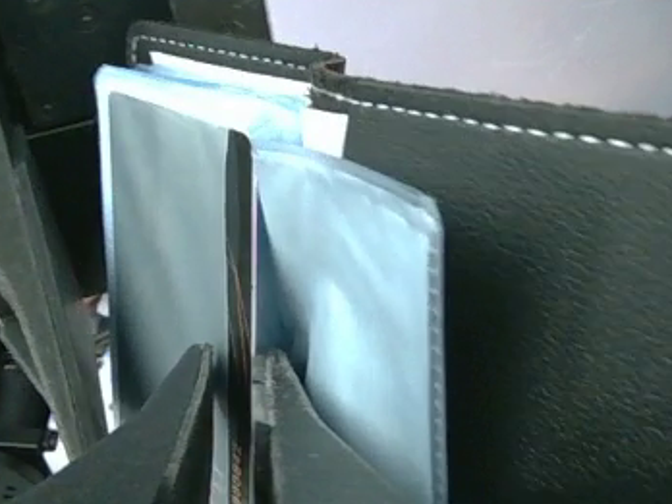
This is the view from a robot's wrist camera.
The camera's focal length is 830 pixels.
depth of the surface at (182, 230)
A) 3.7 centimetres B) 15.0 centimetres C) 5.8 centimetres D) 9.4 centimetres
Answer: B) 15.0 centimetres
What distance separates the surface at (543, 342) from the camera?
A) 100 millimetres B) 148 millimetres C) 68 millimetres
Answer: A) 100 millimetres
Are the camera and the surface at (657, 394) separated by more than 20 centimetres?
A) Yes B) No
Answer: B) No
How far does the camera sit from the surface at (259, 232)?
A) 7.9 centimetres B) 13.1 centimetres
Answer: B) 13.1 centimetres
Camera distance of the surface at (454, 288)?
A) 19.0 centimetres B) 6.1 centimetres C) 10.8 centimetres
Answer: C) 10.8 centimetres
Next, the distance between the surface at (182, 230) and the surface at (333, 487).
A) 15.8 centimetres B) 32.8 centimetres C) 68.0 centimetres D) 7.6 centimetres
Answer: D) 7.6 centimetres
